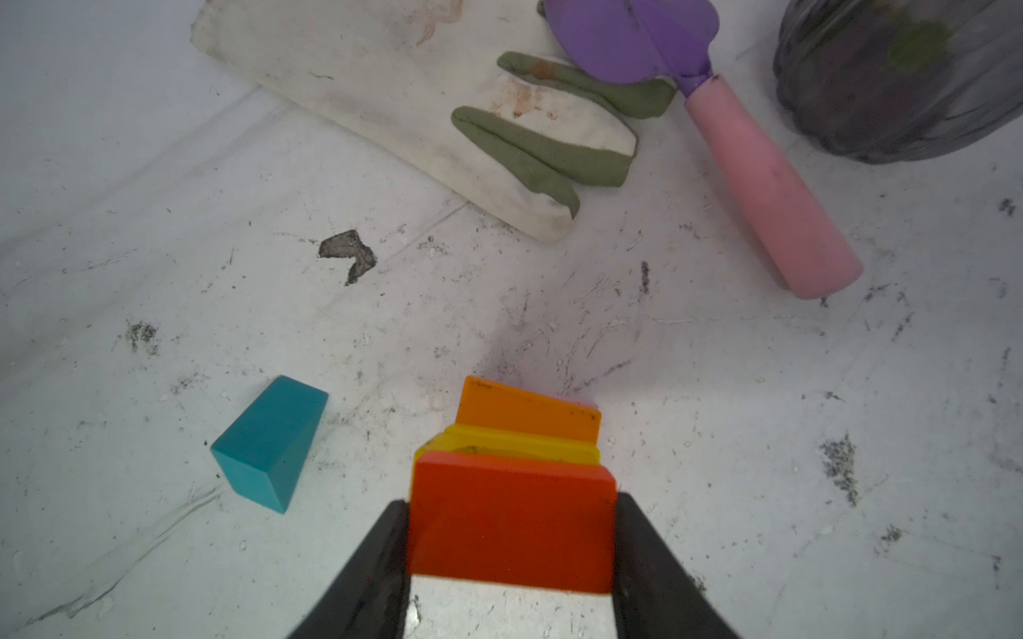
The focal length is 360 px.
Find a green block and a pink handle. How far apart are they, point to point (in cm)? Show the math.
Green block: at (260, 449), depth ≈ 15.8 cm
Pink handle: at (811, 254), depth ≈ 15.2 cm
Offset across the image ≈ 25.1 cm
Depth offset = 15.8 - 15.2 = 0.6 cm
Distance = sqrt(offset across the image^2 + depth offset^2) = sqrt(25.1^2 + 0.6^2) = 25.1 cm
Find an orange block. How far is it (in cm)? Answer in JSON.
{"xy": [509, 520], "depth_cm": 9.0}
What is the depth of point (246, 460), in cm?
15.4
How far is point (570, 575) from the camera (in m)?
0.088
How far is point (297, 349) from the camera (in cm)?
18.8
